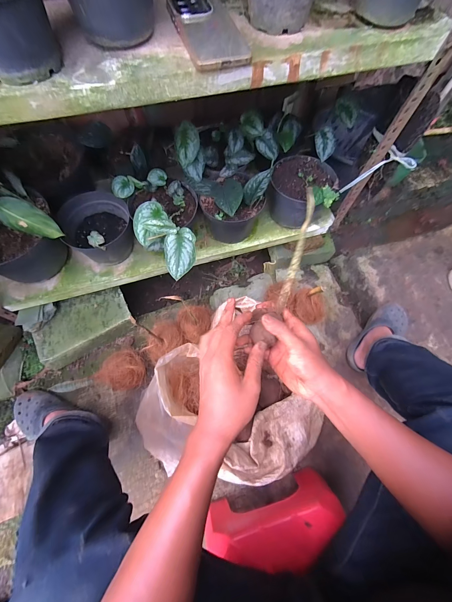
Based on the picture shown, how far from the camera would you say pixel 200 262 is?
2.527 ft

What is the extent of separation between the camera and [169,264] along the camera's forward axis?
0.533 metres

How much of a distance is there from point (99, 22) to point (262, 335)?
435mm

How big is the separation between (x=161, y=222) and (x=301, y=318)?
0.510 metres

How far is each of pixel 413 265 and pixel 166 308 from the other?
91.0cm

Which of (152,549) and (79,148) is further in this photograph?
(79,148)

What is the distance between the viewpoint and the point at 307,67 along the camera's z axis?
376mm

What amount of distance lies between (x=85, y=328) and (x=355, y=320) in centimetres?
84.2

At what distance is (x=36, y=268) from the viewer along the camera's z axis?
66.0 cm

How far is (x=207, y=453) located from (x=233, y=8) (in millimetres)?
634

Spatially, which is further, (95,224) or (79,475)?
(95,224)

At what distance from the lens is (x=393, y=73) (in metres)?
0.913

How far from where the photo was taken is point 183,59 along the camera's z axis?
0.346 metres

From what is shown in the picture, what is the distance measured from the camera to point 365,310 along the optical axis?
96.2cm

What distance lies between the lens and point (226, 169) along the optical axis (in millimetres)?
712

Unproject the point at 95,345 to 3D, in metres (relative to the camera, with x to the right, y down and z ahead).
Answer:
(-0.385, 0.133, 0.776)

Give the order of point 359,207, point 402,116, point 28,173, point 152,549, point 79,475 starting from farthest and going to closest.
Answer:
point 359,207 > point 28,173 > point 402,116 > point 79,475 > point 152,549

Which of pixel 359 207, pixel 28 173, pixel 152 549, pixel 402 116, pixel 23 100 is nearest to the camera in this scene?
pixel 152 549

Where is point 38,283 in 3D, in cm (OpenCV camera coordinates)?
(-50.0, -4.6, 70.1)

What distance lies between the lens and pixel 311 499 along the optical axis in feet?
1.814

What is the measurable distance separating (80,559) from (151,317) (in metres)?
0.599

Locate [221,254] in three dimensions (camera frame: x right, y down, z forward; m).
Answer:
(-0.015, -0.137, 0.770)
